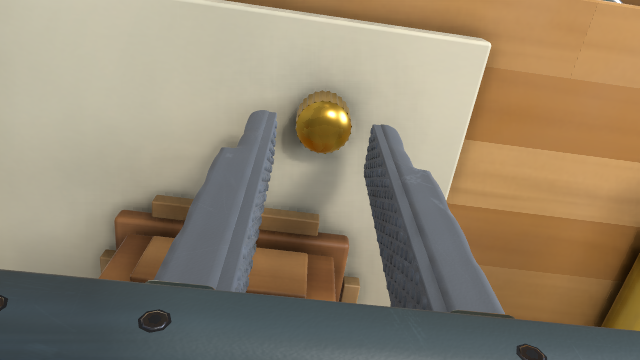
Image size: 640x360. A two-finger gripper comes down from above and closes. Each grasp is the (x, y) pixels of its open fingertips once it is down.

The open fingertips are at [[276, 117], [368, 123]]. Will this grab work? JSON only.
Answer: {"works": true}

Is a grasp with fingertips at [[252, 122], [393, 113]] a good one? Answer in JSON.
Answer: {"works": true}

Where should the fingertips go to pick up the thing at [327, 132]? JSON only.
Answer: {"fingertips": [[275, 119], [369, 117]]}

